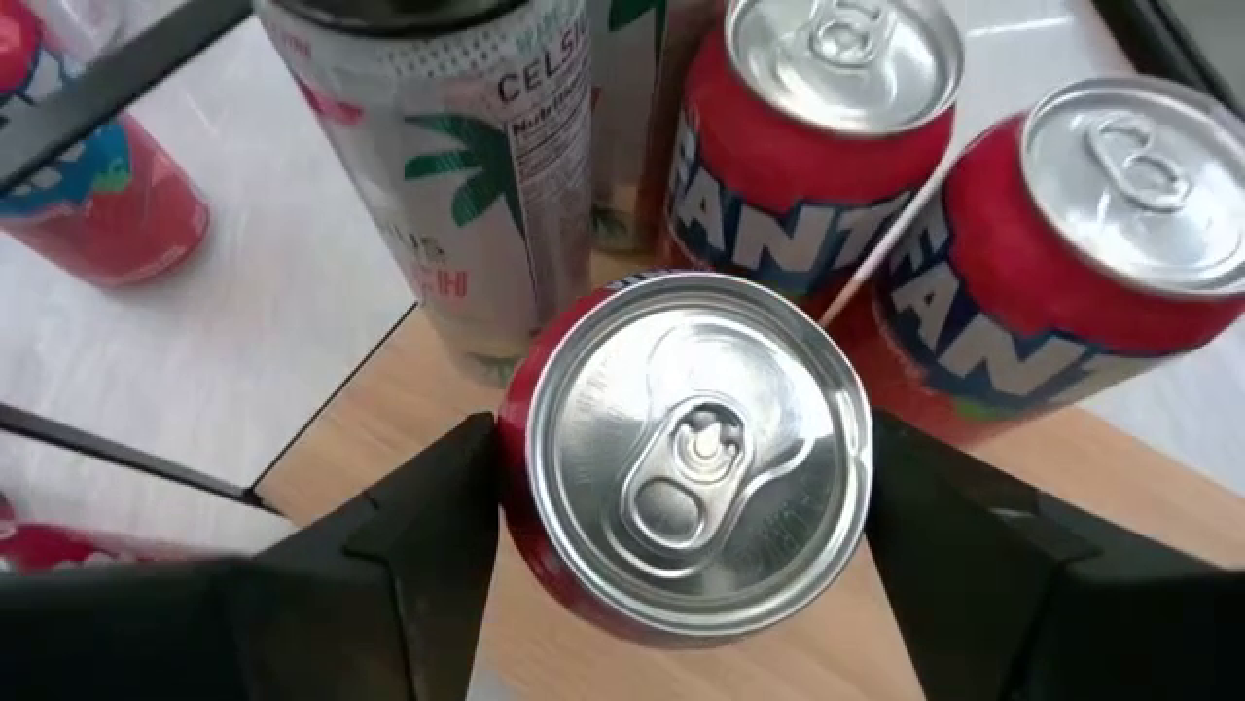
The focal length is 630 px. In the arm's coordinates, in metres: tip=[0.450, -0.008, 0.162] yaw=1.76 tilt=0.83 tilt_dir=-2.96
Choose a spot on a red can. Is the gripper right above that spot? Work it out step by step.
Red can: pixel (681, 452)
Going straight down, the gripper lands at: (683, 456)
Error right in the image ≈ -0.001 m
Error up in the image ≈ -0.003 m
Image right, in the arm's axes = (cos(yaw), sin(yaw)) = (cos(1.76), sin(1.76)) = (-0.188, 0.982)
Image up, in the arm's axes = (-sin(yaw), cos(yaw)) = (-0.982, -0.188)
Move = error right * image right + error up * image up = -0.001 * (-0.188, 0.982) + (-0.003) * (-0.982, -0.188) = (0.003, 0.000) m
New position = tip + move = (0.450, -0.008) + (0.003, 0.000) = (0.453, -0.008) m
Length of the move = sqrt(0.003^2 + 0.000^2) = 0.003 m
Lined up (within 0.02 m)? 0.003 < 0.02, so yes
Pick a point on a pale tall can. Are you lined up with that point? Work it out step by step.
Pale tall can: pixel (458, 156)
Going straight down, the gripper lands at: (683, 456)
Error right in the image ≈ -0.040 m
Error up in the image ≈ 0.049 m
Image right, in the arm's axes = (cos(yaw), sin(yaw)) = (cos(1.76), sin(1.76)) = (-0.188, 0.982)
Image up, in the arm's axes = (-sin(yaw), cos(yaw)) = (-0.982, -0.188)
Move = error right * image right + error up * image up = -0.040 * (-0.188, 0.982) + 0.049 * (-0.982, -0.188) = (-0.041, -0.048) m
New position = tip + move = (0.450, -0.008) + (-0.041, -0.048) = (0.409, -0.056) m
Length of the move = sqrt((-0.041)^2 + (-0.048)^2) = 0.063 m
Lined up (within 0.02 m)? 0.063 >= 0.02, so no
